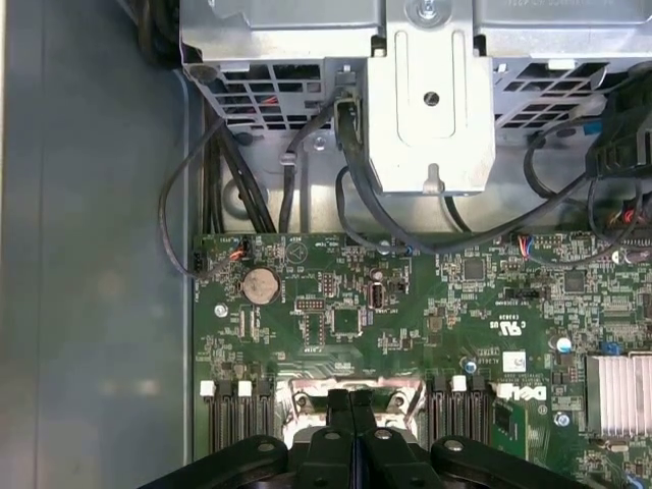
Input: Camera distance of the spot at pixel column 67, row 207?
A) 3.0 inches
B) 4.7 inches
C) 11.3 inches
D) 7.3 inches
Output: B)
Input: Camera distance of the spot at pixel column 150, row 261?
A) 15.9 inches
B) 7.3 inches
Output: B)
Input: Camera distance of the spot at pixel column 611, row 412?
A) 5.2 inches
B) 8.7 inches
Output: B)
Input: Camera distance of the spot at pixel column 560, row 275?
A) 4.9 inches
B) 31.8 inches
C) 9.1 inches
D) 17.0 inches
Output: C)
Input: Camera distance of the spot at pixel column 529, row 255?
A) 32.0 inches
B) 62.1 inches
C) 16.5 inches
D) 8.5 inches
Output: D)
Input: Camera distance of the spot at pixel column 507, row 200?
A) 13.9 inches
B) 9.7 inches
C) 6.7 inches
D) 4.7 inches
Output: B)
